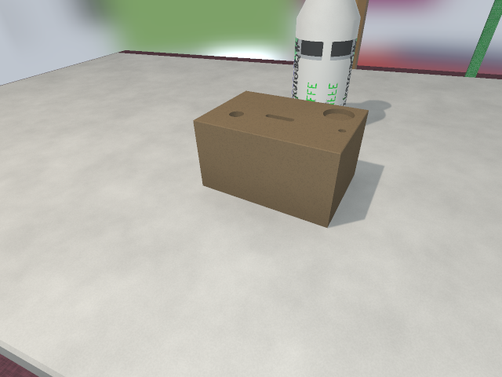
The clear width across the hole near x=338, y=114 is 1.0 inches.
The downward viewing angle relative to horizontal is 36°.
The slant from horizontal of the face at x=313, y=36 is 90°.
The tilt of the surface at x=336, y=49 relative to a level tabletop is 90°.
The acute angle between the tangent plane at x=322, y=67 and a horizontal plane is 90°.
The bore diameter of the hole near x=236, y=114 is 0.5 inches.
